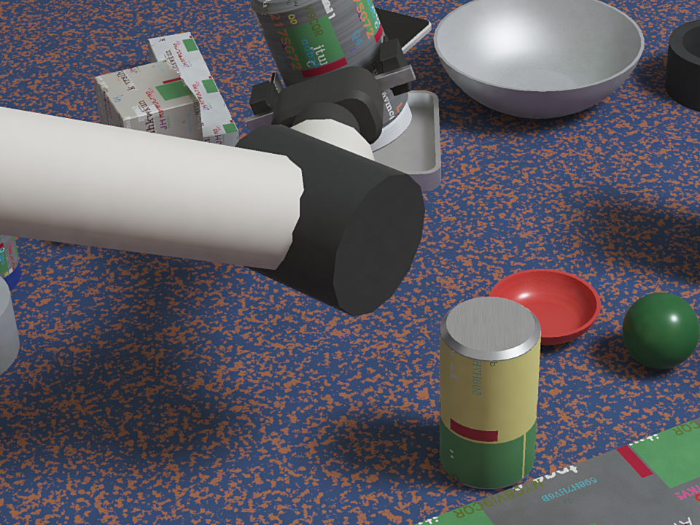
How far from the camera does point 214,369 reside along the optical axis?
48.04 inches

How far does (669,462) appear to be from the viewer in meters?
1.089

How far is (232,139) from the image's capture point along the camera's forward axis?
142.5 cm

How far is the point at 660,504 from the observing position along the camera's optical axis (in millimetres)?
1057

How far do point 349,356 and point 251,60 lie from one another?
1.555 ft

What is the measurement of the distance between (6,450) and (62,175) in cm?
31.2

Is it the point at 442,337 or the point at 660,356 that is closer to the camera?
the point at 442,337

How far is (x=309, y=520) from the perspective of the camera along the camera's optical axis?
1089 millimetres

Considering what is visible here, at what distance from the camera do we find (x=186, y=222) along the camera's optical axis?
3.156 ft

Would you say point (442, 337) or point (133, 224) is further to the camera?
point (442, 337)

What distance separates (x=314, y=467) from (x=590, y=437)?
0.197m

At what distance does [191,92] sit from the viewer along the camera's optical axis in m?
1.298

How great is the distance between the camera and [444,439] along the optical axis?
110.2cm

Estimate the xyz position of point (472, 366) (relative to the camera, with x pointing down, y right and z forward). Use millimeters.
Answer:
(67, 79, 1041)

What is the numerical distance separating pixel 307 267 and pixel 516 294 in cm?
31.0

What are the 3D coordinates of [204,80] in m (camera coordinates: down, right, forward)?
(-0.168, -0.134, 1.495)

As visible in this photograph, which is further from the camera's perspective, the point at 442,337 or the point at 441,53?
the point at 441,53
